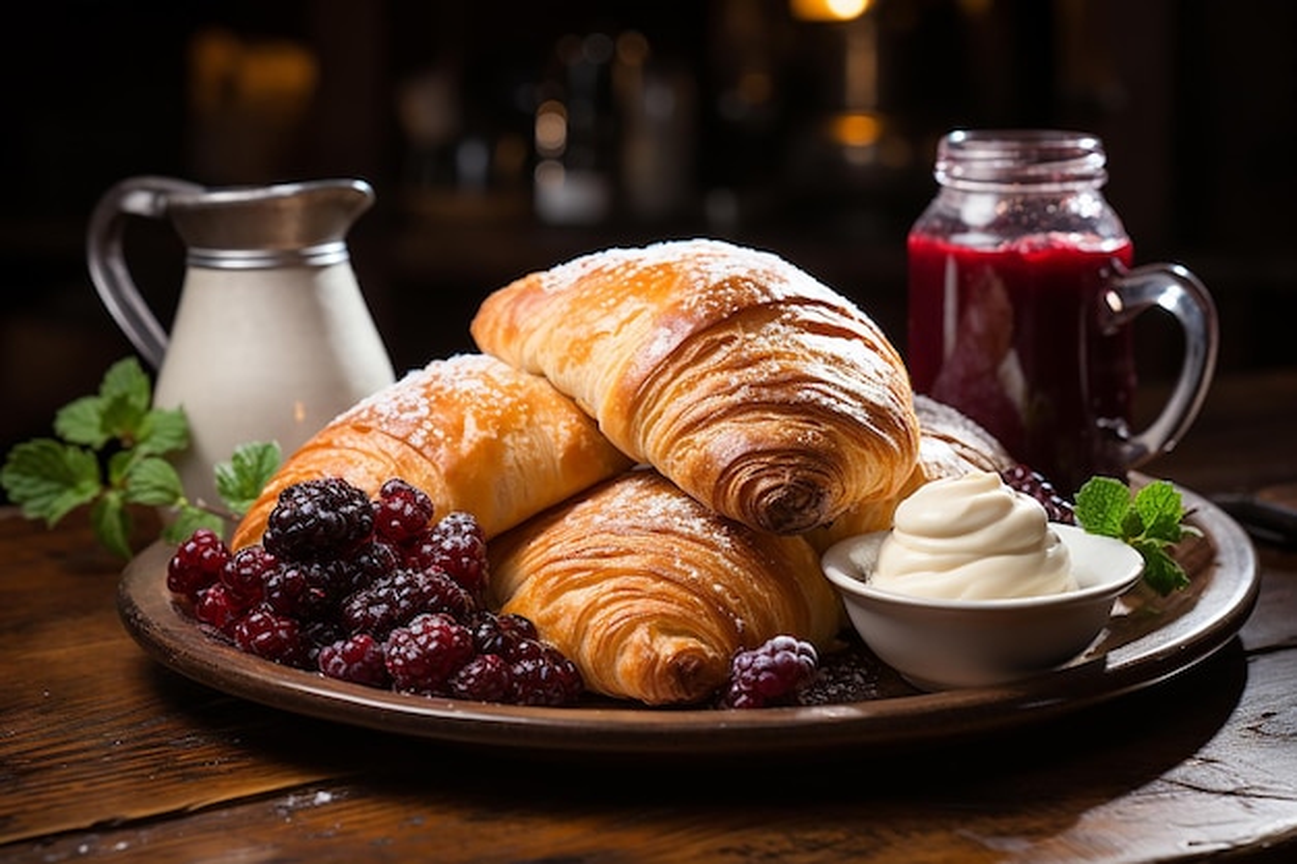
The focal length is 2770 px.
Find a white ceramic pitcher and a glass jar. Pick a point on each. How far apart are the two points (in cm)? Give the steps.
White ceramic pitcher: pixel (245, 309), depth ≈ 95.8 cm
Glass jar: pixel (1045, 305), depth ≈ 96.2 cm
Difference across the image ≈ 27.8 cm
Depth difference = 96.2 - 95.8 = 0.4 cm
Straight-line distance = sqrt(difference across the image^2 + depth difference^2) = sqrt(27.8^2 + 0.4^2) = 27.8 cm
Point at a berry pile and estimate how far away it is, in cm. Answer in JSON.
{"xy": [373, 599], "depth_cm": 77.0}
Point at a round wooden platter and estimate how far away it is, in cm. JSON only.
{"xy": [765, 730], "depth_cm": 70.3}
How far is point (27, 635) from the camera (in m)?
0.873
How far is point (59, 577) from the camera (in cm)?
95.0
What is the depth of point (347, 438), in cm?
85.1
